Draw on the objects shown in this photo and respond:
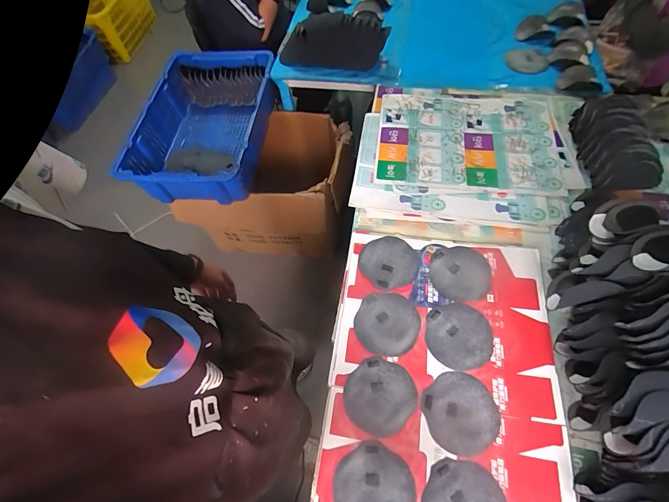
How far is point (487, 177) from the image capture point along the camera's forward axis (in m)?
0.948

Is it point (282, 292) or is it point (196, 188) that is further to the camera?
point (282, 292)

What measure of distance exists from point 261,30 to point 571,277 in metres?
1.629

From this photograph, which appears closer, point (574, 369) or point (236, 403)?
point (236, 403)

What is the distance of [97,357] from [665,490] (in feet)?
2.606

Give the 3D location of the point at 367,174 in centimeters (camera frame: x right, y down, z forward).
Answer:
(10.1, -23.5, 98.6)

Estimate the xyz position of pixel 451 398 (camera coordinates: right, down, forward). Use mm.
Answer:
(245, 310, 673)

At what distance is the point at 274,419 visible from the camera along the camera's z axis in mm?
475

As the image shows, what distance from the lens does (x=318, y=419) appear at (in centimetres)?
137.6

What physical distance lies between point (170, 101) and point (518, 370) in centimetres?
159.6

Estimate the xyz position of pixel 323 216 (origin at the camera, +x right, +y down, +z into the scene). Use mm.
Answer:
(-42, -133, 1230)

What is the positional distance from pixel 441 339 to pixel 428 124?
0.720m

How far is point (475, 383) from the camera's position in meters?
0.682

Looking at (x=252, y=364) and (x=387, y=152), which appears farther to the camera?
(x=387, y=152)

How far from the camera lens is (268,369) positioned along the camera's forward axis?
485 mm

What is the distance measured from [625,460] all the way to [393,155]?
85.4 cm

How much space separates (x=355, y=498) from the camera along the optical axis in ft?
1.969

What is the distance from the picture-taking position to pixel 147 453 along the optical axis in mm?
265

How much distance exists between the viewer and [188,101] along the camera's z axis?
149.0cm

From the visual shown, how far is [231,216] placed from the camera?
133.1 centimetres

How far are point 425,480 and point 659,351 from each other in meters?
0.467

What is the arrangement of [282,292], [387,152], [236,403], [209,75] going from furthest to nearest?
[282,292] → [209,75] → [387,152] → [236,403]

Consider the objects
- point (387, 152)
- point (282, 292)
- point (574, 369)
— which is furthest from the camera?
point (282, 292)
